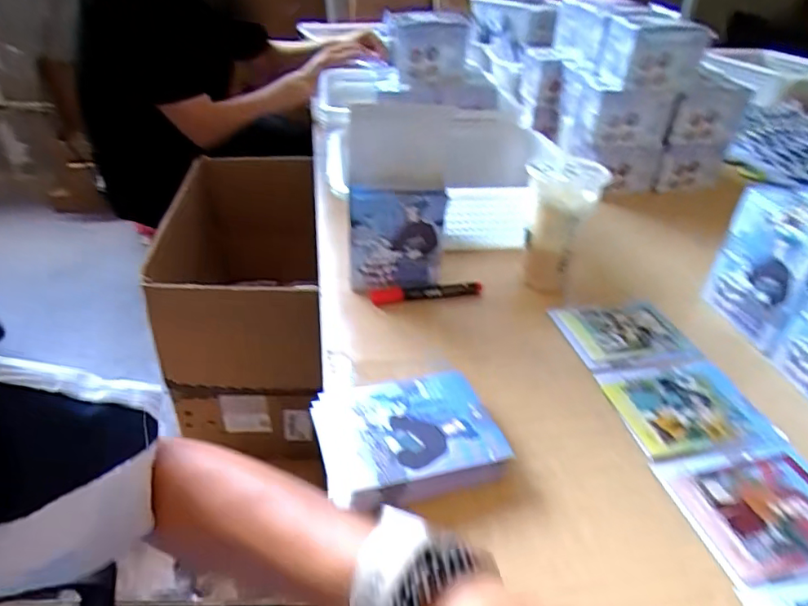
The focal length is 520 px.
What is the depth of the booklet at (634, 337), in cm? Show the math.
Endpoints: (548, 311), (701, 356)
True span ≈ 18.8 cm
Span in the image = sqrt((701 - 548)^2 + (356 - 311)^2) = 159 px
Depth = focal length * true span / span in the image = 520 * 18.8 / 159 = 61.5 cm
